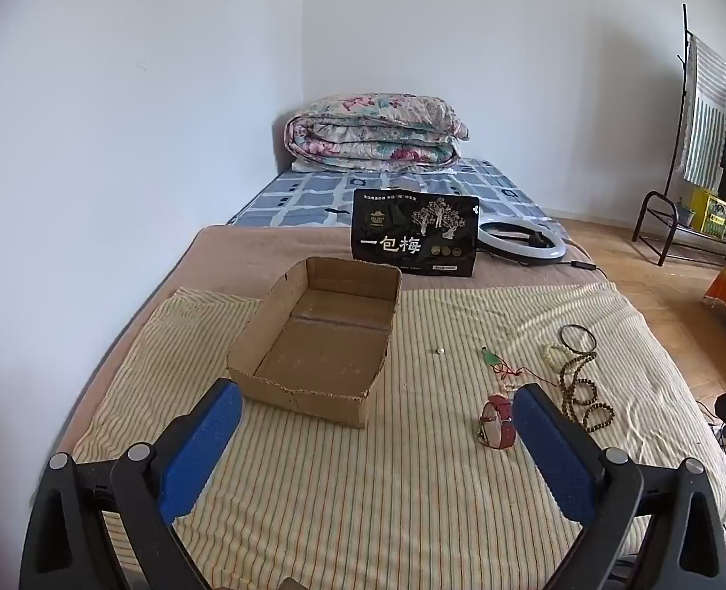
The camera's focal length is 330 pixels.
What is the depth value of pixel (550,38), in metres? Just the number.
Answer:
1.180
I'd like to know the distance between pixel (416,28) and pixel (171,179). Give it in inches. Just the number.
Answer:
58.2
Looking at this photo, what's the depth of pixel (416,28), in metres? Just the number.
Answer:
1.272
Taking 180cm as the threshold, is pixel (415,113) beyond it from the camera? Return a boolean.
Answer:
False
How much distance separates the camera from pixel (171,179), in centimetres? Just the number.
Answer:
59.2
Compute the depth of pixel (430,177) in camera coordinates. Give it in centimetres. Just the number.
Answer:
123.1
